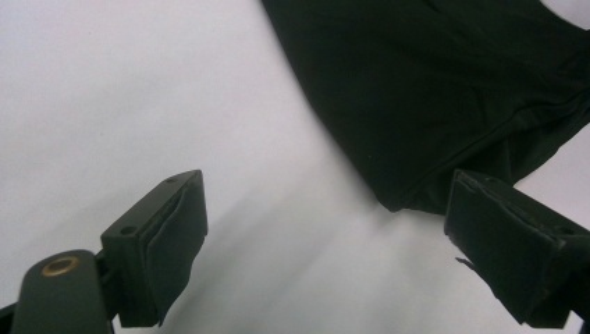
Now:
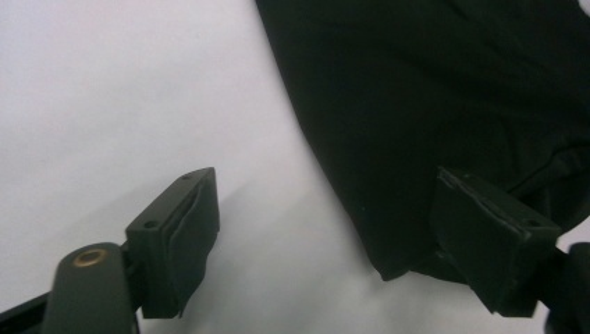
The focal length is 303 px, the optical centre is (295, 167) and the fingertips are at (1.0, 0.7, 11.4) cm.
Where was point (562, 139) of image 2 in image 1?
[521, 101]
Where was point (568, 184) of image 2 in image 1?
[524, 137]
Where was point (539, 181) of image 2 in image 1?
[502, 133]
